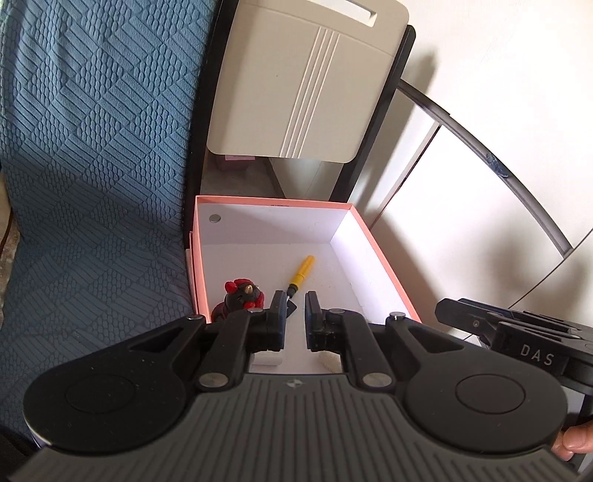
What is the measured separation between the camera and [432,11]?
0.447m

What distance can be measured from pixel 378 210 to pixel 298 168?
0.502 metres

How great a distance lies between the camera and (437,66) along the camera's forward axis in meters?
0.481

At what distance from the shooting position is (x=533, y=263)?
0.334m

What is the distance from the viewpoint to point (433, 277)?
531 mm

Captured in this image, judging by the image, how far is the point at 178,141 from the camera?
36.4cm

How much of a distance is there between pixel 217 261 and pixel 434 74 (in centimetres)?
60.6

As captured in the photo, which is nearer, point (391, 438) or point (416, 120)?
point (391, 438)

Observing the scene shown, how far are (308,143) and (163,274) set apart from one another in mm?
329

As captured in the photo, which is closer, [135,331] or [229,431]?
[229,431]

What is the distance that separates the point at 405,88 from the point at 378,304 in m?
0.490

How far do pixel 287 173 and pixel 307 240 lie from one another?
2.162 ft

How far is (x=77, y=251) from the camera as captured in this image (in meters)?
0.382

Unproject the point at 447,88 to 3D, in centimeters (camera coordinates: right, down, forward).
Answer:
(32.4, -30.5, 47.0)

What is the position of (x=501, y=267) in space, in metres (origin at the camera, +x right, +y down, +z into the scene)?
(0.366, 0.062, 0.391)

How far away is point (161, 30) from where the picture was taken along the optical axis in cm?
25.2

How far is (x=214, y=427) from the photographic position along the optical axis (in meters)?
0.043

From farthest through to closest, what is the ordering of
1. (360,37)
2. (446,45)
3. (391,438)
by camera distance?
(446,45) → (360,37) → (391,438)

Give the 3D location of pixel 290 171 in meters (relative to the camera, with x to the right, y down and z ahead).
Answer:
(-0.019, -0.250, 1.137)

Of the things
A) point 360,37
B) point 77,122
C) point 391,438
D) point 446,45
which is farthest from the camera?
point 446,45

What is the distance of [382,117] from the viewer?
1.565 ft

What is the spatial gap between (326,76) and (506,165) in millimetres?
348

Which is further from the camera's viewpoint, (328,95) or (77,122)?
(328,95)
